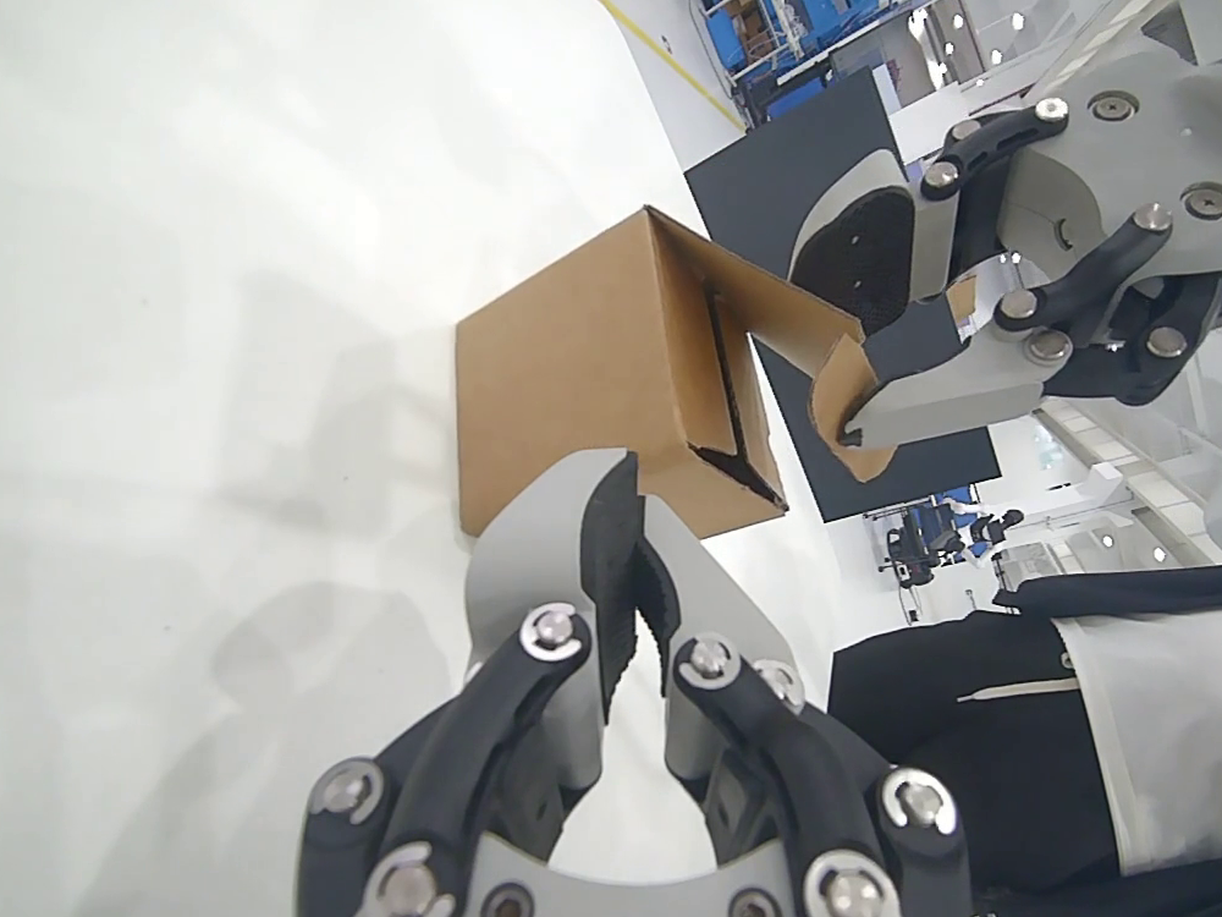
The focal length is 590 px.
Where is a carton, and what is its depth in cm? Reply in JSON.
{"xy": [625, 344], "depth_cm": 16.7}
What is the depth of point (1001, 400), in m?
0.147
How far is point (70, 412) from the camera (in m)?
0.107
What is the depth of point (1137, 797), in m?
0.587
